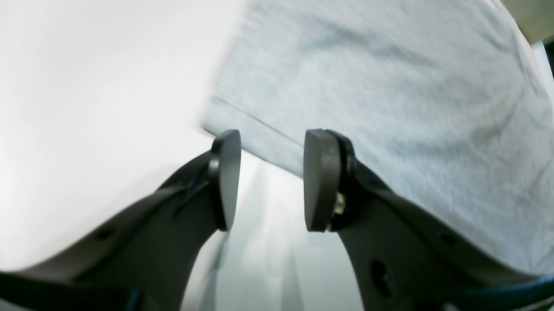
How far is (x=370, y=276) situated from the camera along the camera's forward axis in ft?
0.252

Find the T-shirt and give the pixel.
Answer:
[389,95]

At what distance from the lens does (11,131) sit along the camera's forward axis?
4.43 inches

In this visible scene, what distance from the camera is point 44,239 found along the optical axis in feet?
0.362

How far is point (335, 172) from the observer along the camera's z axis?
83mm

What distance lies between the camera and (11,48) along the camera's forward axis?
0.118 m

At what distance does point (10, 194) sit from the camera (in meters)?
0.108

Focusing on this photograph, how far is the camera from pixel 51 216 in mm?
113

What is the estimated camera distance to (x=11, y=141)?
11.2cm
